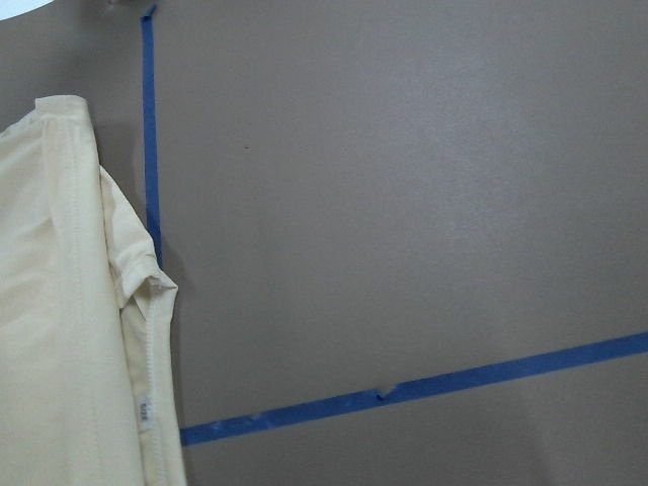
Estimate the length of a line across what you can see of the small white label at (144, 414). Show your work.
Physical span ≈ 1.9 cm
Opposite edges: (143, 396), (146, 429)
Apparent span = √((146 − 143)² + (429 − 396)²) = 33 px
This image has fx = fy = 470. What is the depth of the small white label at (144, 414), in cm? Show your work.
Depth = focal length × physical span / apparent span = 470 × 1.9 / 33 = 27.1 cm
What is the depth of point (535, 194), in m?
0.289
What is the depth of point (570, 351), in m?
0.253
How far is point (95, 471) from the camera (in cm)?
26.4
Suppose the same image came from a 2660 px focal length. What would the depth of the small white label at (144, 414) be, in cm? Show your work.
Depth = focal length × physical span / apparent span = 2660 × 1.9 / 33 = 153.2 cm
